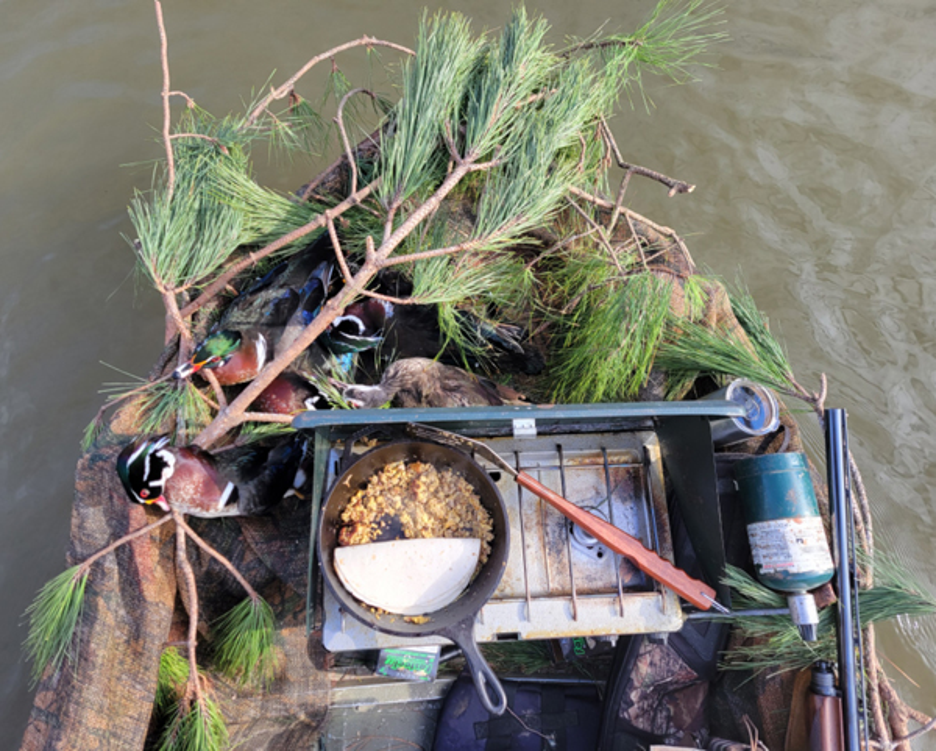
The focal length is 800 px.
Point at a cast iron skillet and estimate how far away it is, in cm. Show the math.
Location: (475, 592)
Edges: (375, 448), (503, 711)
Size in the image = sqrt((503 - 375)^2 + (711 - 448)^2) = 292 px
Real size ≈ 33.0 cm
Depth = focal length * real size / size in the image = 800 * 33.0 / 292 = 90.4 cm
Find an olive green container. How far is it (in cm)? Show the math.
Location: (783, 522)
Edges: (765, 455), (802, 590)
Size in the image = sqrt((802 - 765)^2 + (590 - 455)^2) = 140 px
Real size ≈ 16.3 cm
Depth = focal length * real size / size in the image = 800 * 16.3 / 140 = 93.1 cm
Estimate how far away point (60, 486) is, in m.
1.355
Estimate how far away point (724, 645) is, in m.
1.077
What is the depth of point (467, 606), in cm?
88.3
